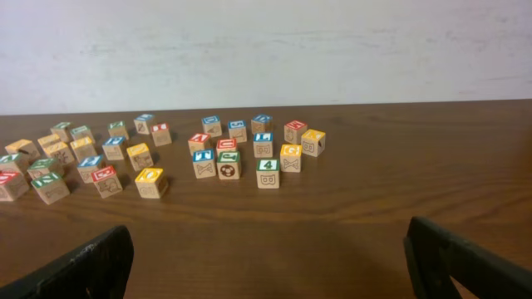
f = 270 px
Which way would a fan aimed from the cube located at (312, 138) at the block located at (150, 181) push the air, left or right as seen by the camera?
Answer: left
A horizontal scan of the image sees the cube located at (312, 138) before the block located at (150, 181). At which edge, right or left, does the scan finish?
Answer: left
